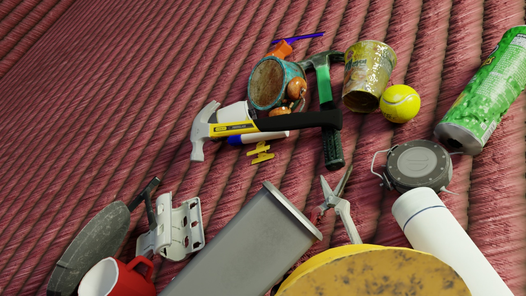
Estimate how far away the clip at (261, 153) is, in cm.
76.2
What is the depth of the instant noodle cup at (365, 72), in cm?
70.6
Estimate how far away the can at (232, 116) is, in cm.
83.4
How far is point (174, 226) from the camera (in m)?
0.66
